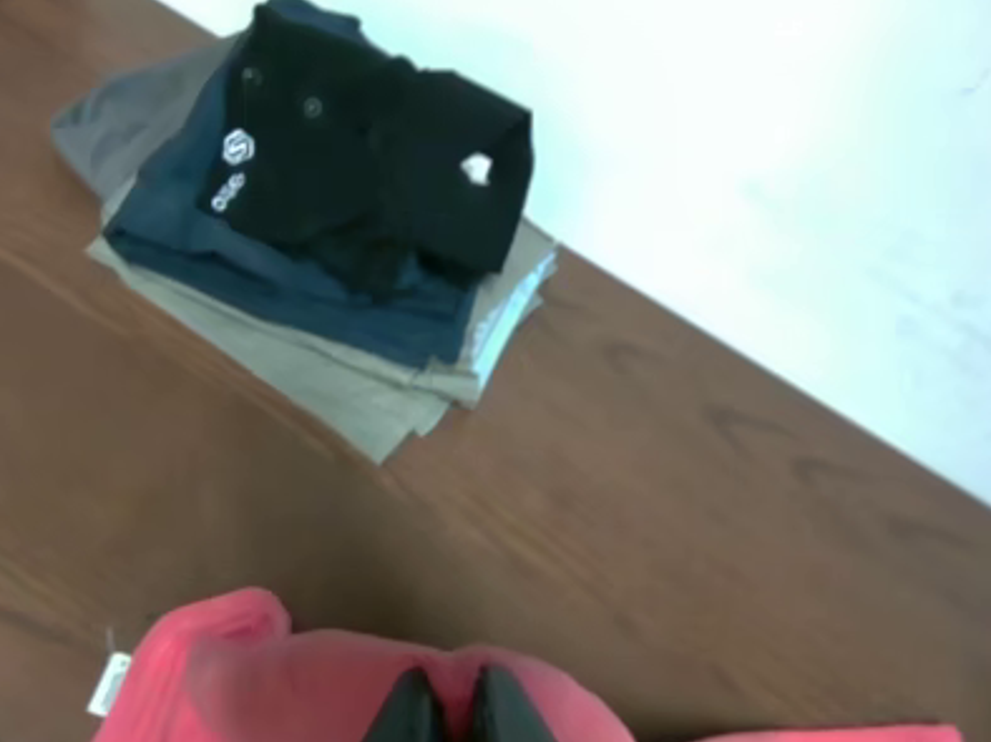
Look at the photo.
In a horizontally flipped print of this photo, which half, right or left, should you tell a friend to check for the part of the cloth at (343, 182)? Right
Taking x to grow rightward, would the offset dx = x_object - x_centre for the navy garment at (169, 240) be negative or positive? Negative
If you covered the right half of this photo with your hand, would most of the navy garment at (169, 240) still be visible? Yes
